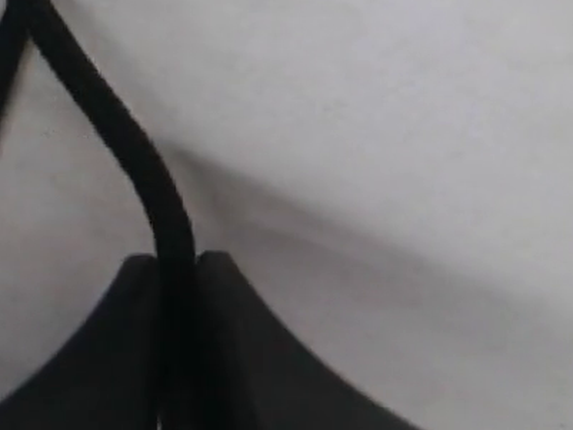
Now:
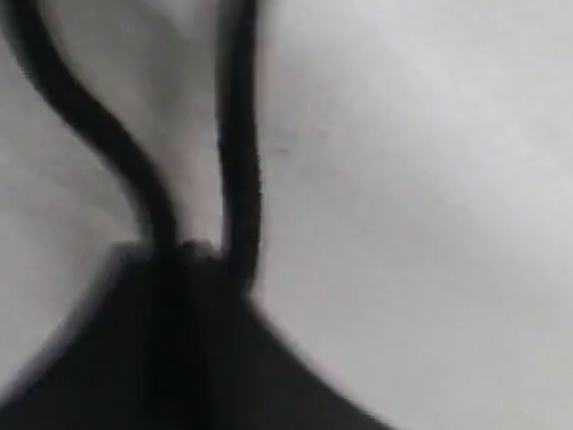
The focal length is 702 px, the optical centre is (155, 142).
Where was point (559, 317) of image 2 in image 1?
[336, 221]
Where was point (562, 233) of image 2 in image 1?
[295, 133]
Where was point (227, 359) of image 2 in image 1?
on the gripper
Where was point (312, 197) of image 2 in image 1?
[34, 164]
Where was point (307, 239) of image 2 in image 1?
[48, 206]
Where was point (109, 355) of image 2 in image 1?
on the gripper
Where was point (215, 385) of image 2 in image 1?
on the gripper
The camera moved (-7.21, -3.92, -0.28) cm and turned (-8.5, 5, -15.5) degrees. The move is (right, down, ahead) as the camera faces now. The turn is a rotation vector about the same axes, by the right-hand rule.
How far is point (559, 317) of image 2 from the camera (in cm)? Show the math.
Match in image 1: (336, 221)
Lens distortion: small
With the camera's turn undone = (336, 221) rotated by (8.5, -5, 15.5) degrees = (258, 153)
Parallax in x = 258 − 559 = -301 px
Pixels from centre = 258 − 155 = 103 px
Depth = (focal length × move right − pixels from centre × move ahead) / parallax = (702 × (-7.21) − 103 × (-0.28)) / (-301) = (-5061.42 − (-28.84)) / (-301) = -5032.58 / (-301) = 16.7 cm
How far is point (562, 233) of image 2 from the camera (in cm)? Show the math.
Match in image 1: (295, 133)
Lens distortion: small
With the camera's turn undone = (295, 133) rotated by (8.5, -5, 15.5) degrees = (245, 60)
Parallax in x = 245 − 562 = -317 px
Pixels from centre = 245 − 155 = 90 px
Depth = (focal length × move right − pixels from centre × move ahead) / parallax = (702 × (-7.21) − 90 × (-0.28)) / (-317) = (-5061.42 − (-25.2)) / (-317) = -5036.22 / (-317) = 15.9 cm
